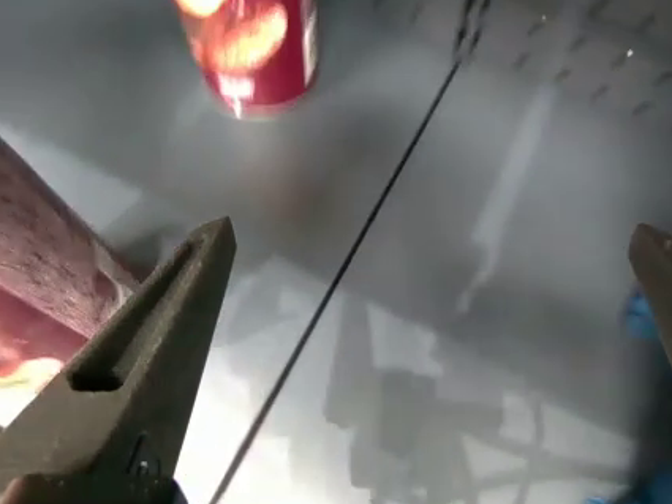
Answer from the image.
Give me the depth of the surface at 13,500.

around 0.061 m

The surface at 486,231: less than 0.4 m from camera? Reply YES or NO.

YES

